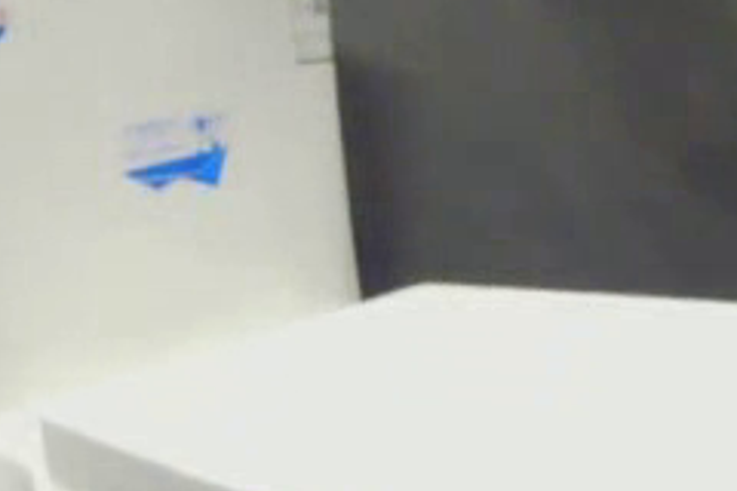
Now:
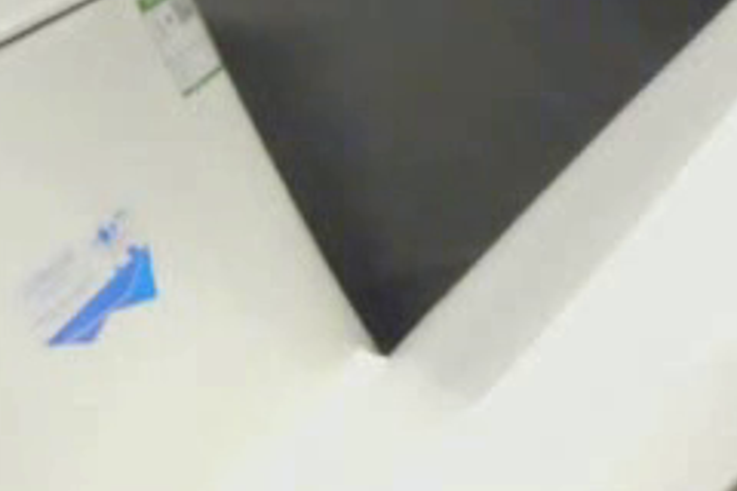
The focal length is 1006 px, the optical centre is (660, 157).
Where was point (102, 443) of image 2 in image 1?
[117, 259]
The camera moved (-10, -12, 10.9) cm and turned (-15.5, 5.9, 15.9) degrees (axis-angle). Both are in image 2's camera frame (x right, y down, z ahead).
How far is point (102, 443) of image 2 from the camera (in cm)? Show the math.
In image 1: (117, 259)
Lens distortion: too large to triangulate
Estimated depth ≈ 37.0 cm
